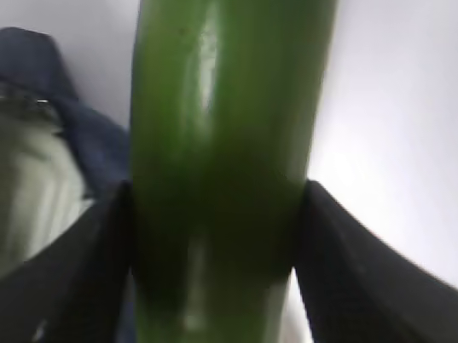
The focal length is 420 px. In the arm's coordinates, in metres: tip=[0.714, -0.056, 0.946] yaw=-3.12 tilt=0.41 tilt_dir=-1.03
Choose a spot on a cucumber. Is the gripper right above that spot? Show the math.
Cucumber: pixel (228, 129)
Going straight down, the gripper lands at: (213, 210)
Offset right in the image ≈ 0.009 m
Offset up in the image ≈ 0.027 m
Image right, in the arm's axes = (cos(yaw), sin(yaw)) = (cos(-3.12), sin(-3.12)) = (-1.000, -0.022)
Image up, in the arm's axes = (-sin(yaw), cos(yaw)) = (0.022, -1.000)
Move = offset right × image right + offset up × image up = 0.009 × (-1.000, -0.022) + 0.027 × (0.022, -1.000) = (-0.008, -0.027) m
New position = tip + move = (0.714, -0.056) + (-0.008, -0.027) = (0.706, -0.083) m
Distance to move = √((-0.008)² + (-0.027)²) = 0.028 m
Lined up (within 0.02 m)? 0.028 ≥ 0.02, so no
